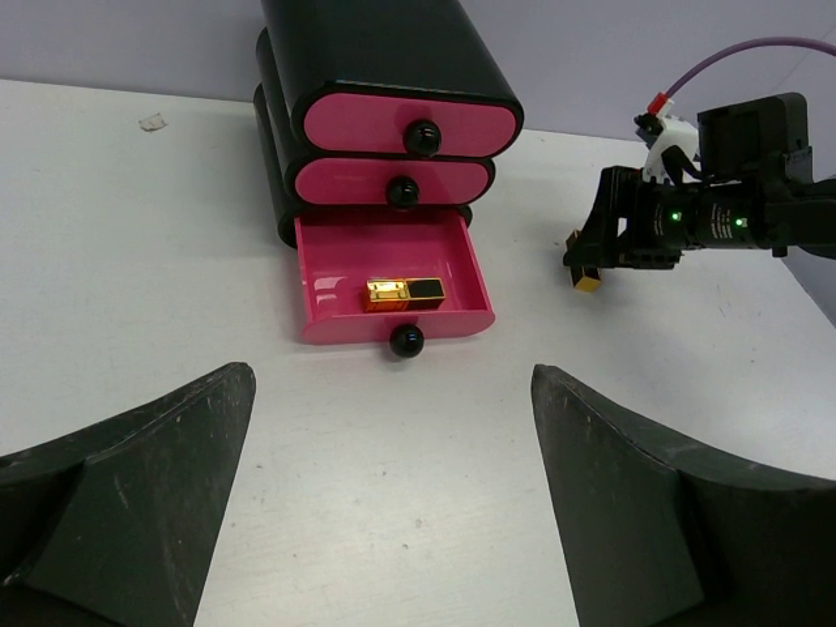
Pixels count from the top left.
Q: What's the distance from the claw tips to the stowed lipstick at (402, 291)?
A: 317mm
Q: what's the forward distance to the black box at (366, 52) from the fingertips along the gripper's pointing direction
A: 315mm
Q: Is the robot's tool lined up with the black box at (366, 52), allowing 25mm of error? Reply YES or NO.
A: NO
